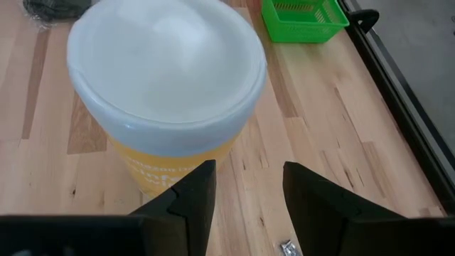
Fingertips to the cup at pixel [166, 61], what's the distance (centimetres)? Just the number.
7.0

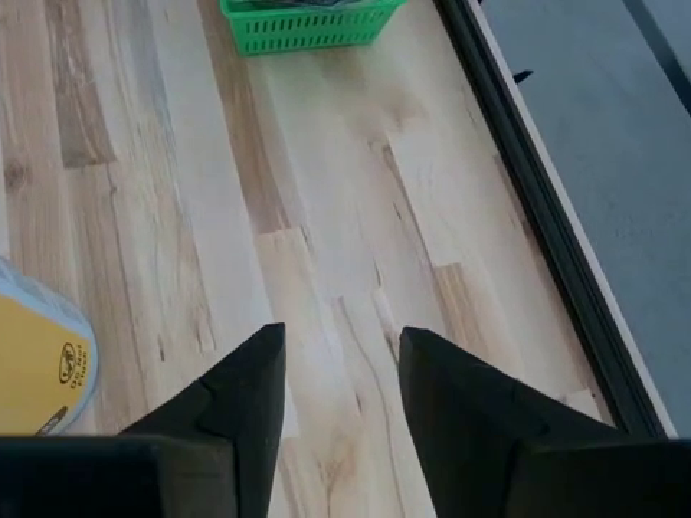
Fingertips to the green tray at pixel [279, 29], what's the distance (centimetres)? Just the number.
34.7

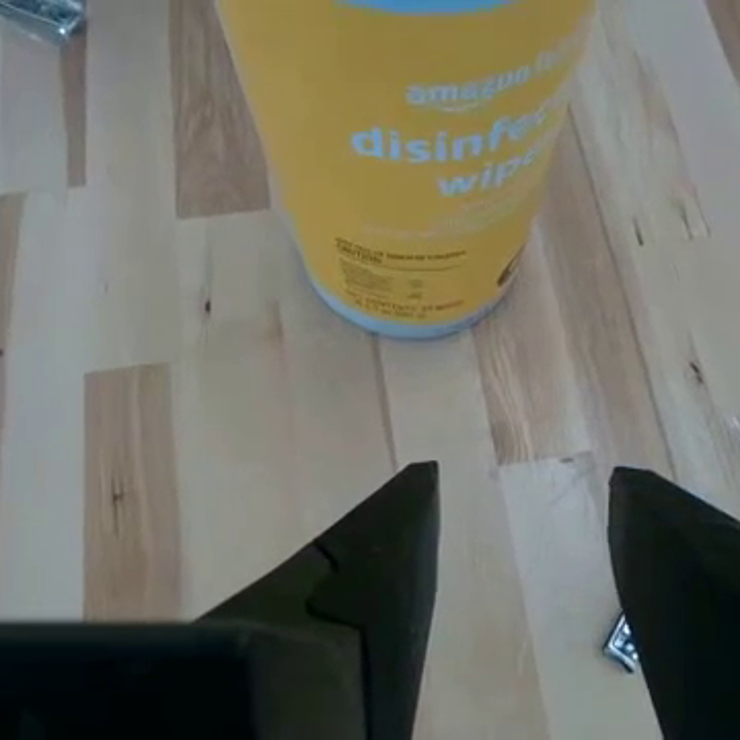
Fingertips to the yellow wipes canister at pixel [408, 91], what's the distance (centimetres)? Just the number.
10.4

